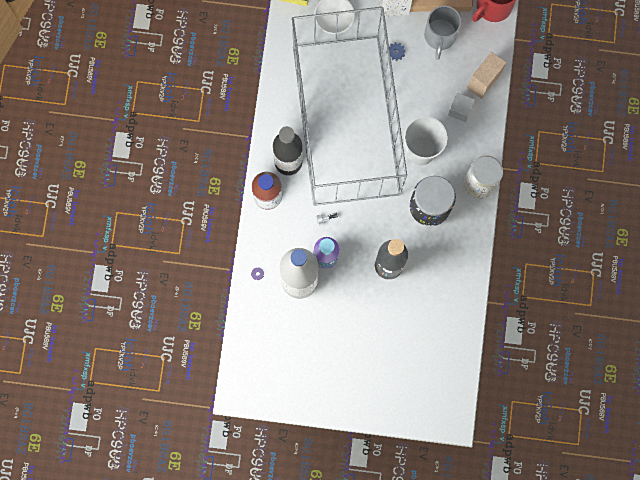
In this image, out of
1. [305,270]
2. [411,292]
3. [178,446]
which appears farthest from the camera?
[178,446]

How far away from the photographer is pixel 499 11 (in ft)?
9.00

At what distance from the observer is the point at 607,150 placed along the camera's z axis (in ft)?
11.99

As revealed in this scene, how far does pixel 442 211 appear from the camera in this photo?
8.586 ft

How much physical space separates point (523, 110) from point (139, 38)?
3.648ft

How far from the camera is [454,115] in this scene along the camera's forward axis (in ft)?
9.04

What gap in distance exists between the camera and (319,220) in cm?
270.6

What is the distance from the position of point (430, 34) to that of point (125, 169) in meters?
1.21

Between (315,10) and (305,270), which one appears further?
(315,10)

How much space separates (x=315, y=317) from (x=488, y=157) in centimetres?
48.5

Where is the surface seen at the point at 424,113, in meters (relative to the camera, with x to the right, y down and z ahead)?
(0.223, -0.270, 2.772)

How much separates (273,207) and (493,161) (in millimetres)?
467

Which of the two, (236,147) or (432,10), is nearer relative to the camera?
(432,10)

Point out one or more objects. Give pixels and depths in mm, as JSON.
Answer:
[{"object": "cube", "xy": [461, 107], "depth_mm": 2732}, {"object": "cup", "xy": [424, 140], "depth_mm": 2757}]

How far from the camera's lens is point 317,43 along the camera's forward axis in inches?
109.91

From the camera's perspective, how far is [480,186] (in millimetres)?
2630

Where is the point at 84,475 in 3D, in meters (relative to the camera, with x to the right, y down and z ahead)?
(-0.632, 0.632, 3.483)

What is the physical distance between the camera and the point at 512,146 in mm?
3655
